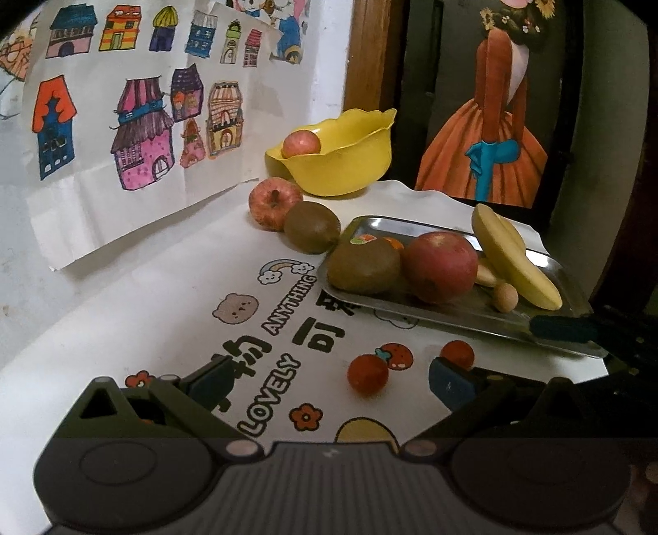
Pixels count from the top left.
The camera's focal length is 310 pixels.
What's the depth to the yellow bowl?
Answer: about 40.8 centimetres
narrower than 4 centimetres, the kiwi? Return a boolean.
Answer: false
Which is nearest the camera out of the table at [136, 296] and the kiwi?
Answer: the table
